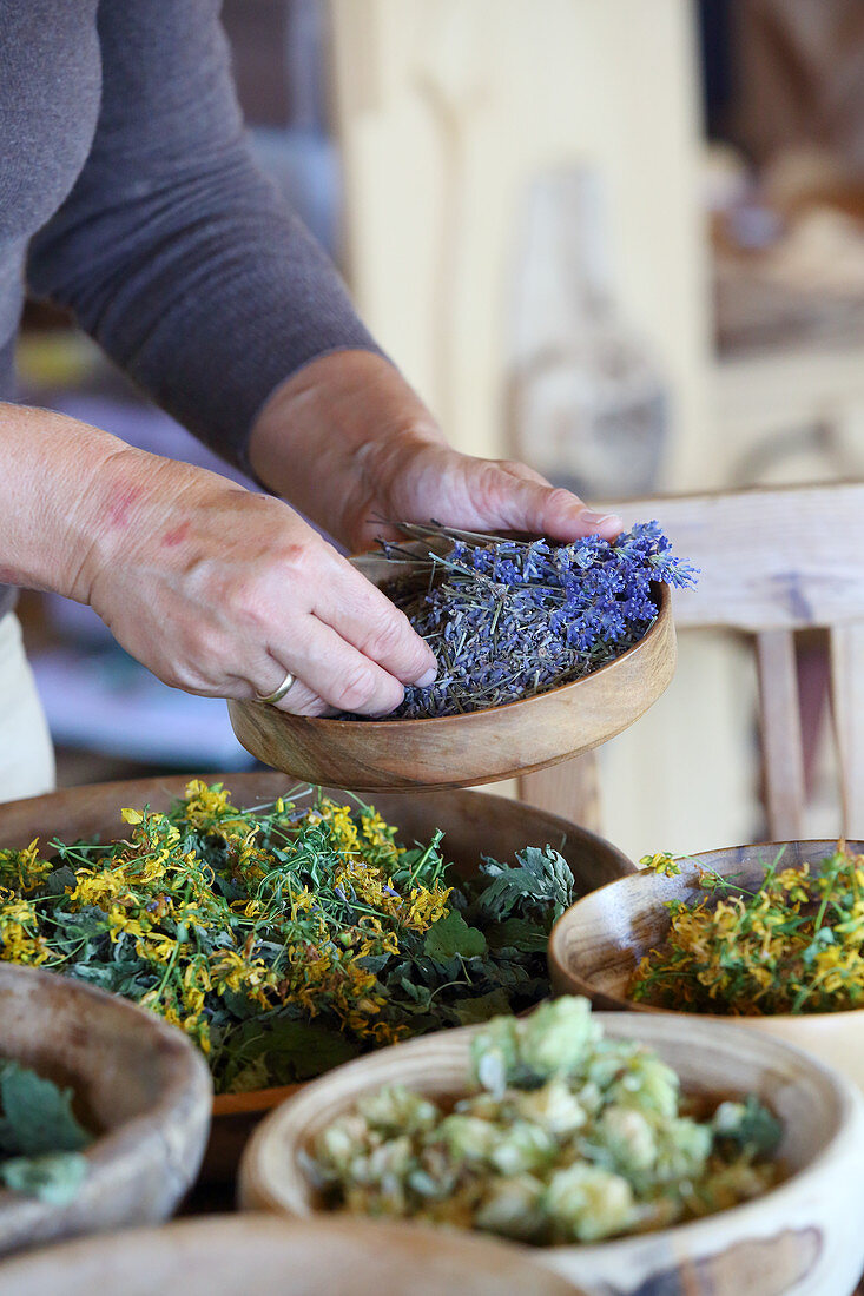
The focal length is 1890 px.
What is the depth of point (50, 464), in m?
1.004
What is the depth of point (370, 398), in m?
1.305
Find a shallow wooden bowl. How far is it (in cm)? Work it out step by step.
Pixel: (466, 734)
Endpoints: (252, 753), (665, 687)
Apparent size = √((665 − 252)² + (753 − 687)²) = 418 px
Real size ≈ 21.5 cm
Distance = focal length × real size / apparent size = 1890 × 21.5 / 418 = 97.2 cm
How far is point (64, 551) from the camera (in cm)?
101.5
